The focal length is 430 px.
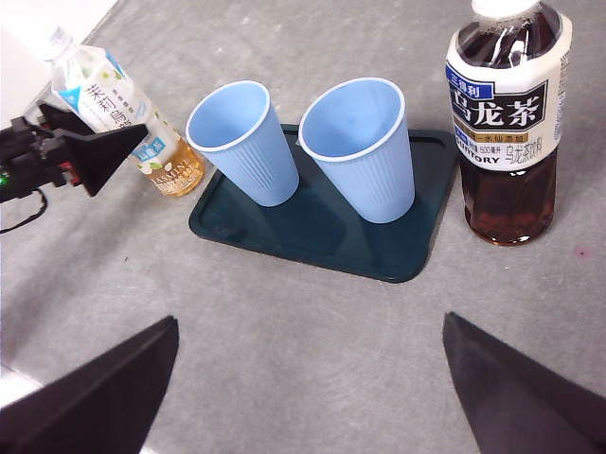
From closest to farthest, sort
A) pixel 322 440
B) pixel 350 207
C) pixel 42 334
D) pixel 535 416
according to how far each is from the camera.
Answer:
pixel 535 416, pixel 322 440, pixel 350 207, pixel 42 334

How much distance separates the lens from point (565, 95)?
39.5 centimetres

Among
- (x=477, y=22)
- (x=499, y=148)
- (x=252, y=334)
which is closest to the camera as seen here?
(x=477, y=22)

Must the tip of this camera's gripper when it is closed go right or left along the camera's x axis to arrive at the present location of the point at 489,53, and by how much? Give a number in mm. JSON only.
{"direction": "right", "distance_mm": 87}

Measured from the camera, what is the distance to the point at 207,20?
2.381 ft

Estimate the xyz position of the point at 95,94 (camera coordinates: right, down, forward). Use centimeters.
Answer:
(-19.0, -11.6, 37.9)

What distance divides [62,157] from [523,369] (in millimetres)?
391

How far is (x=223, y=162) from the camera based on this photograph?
379 mm

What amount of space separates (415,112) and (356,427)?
311mm

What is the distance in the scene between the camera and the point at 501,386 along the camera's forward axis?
91mm

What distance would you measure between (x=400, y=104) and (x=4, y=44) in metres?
0.802

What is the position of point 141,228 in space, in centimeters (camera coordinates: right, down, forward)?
(-20.0, 0.3, 50.8)

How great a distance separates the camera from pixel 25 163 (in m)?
0.364

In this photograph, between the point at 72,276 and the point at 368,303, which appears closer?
the point at 368,303

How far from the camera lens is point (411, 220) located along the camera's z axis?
0.379 meters

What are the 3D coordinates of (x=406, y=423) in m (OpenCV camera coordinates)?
(0.067, 0.139, 0.301)

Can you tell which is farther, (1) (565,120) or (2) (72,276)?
(2) (72,276)

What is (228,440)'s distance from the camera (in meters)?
0.339

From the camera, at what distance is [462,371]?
0.355ft

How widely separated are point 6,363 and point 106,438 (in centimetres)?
49.3

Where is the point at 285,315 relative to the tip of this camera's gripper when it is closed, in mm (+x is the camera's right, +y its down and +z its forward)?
(-23, 51, 256)

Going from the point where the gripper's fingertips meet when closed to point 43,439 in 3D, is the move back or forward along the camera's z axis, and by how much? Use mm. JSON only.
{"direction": "back", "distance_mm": 54}

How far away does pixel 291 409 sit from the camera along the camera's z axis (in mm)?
334

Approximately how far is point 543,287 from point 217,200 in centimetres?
33.2

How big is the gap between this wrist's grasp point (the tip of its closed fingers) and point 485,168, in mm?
195

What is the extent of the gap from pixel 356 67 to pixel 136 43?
46.9 cm
